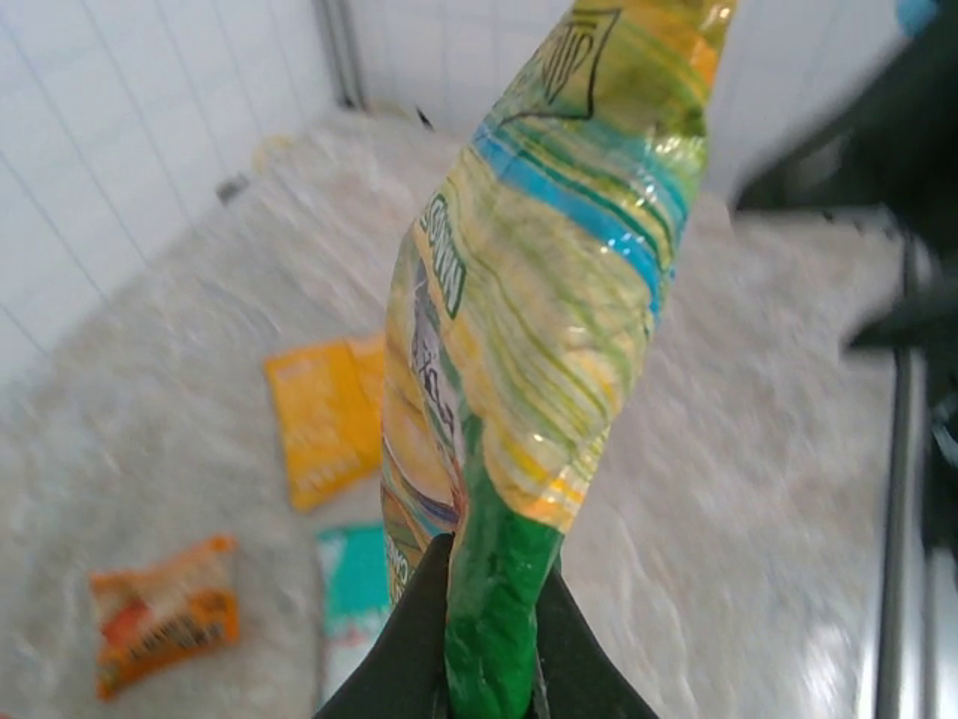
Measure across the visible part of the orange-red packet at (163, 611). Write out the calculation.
Actual span ≈ 6.5 cm
Edge pixels: (149, 566), (180, 661)
Span in the image = sqrt((180 - 149)^2 + (661 - 566)^2) = 100 px
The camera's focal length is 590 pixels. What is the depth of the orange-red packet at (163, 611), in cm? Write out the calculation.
Distance from the camera = focal length * actual span / span in the image = 590 * 6.5 / 100 = 38.4 cm
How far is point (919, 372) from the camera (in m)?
0.490
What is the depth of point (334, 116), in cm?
79.5
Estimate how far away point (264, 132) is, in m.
0.745
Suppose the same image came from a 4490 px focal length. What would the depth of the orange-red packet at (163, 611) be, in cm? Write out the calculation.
Distance from the camera = focal length * actual span / span in the image = 4490 * 6.5 / 100 = 291.9 cm
